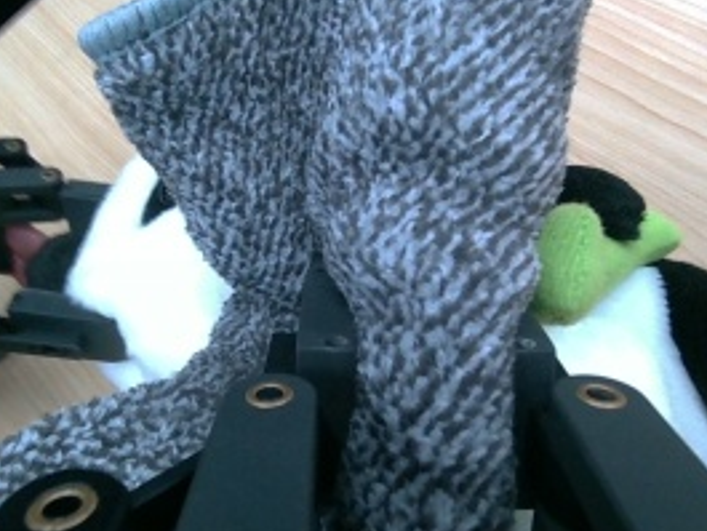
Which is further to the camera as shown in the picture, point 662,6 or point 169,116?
point 662,6

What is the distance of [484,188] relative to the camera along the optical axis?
0.075 metres

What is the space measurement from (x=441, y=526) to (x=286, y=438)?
0.88 inches

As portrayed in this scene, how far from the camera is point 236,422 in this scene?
0.066m

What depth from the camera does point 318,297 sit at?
0.090 metres

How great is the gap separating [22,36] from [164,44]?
0.396m

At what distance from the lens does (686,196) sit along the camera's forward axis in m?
0.236

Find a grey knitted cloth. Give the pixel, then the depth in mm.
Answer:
[377, 137], 78 mm

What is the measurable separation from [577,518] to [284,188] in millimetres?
69

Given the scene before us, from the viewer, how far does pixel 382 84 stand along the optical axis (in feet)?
0.251

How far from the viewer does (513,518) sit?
0.242ft

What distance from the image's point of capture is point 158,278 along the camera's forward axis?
169 millimetres

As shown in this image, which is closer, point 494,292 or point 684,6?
point 494,292

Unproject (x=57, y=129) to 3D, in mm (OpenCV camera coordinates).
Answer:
(-182, -84, 356)

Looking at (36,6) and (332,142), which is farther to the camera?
(36,6)

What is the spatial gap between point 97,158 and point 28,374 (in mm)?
127

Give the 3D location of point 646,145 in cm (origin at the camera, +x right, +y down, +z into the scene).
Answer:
(12.7, -5.2, 25.0)

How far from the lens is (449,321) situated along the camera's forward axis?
71 millimetres
